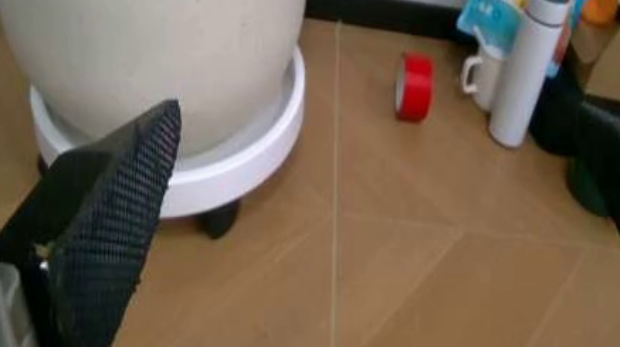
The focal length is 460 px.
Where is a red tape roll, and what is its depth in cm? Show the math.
Pixel: (416, 87)
Edge pixels: (398, 85), (433, 90)
Size in the image = sqrt((433 - 398)**2 + (90 - 85)**2) = 35 px
Real size ~ 6.2 cm
Depth = focal length * real size / size in the image = 460 * 6.2 / 35 = 81.5 cm
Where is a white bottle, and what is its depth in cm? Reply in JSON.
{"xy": [525, 67], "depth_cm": 78.6}
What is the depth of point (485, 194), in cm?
77.5
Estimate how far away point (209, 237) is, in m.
0.658
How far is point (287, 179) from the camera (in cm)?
74.5
